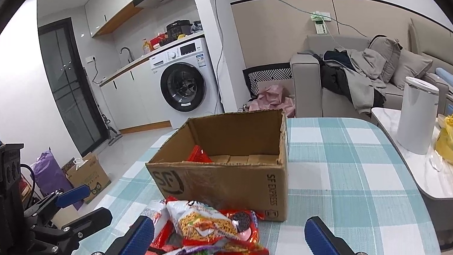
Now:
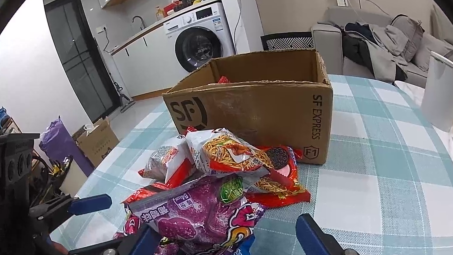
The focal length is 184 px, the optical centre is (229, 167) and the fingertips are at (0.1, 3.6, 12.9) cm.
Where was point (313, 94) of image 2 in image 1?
[266, 173]
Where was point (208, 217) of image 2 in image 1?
out of view
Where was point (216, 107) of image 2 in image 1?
[190, 180]
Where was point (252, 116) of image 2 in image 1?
[220, 188]
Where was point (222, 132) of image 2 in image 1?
[194, 207]
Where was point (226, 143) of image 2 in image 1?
[195, 222]
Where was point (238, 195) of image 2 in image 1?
out of view
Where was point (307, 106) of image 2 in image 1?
[263, 182]
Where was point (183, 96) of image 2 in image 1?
[162, 168]
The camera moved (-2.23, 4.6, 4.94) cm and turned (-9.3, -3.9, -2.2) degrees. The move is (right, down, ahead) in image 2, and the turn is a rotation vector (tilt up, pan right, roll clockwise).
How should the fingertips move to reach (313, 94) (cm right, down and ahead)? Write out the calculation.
In image 1: (266, 173)
Lens distortion: too large to triangulate
Estimated depth ≈ 15.3 cm
Right of the camera ≈ 8.0 cm
Down from the camera ≈ -7.0 cm
Offset = (right, down, depth) − fingertips = (8.0, -7.0, 15.3) − (0.1, 3.6, 12.9) = (7.9, -10.6, 2.4) cm
Would the fingertips close on that exact spot? no
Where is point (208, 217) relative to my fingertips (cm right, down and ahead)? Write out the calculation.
In image 1: out of view, so can't triangulate
Estimated depth ≈ 11.3 cm
Right of the camera = (x − centre x) × depth / focal length = (208 − 229) × 11.3 / 184 = -1.3 cm
Down from the camera = (y − centre y) × depth / focal length = (217 − 167) × 11.3 / 184 = 3.1 cm
Offset = (right, down, depth) − fingertips = (-1.3, 3.1, 11.3) − (0.1, 3.6, 12.9) = (-1.4, -0.5, -1.6) cm
Would the fingertips close on that exact spot? yes
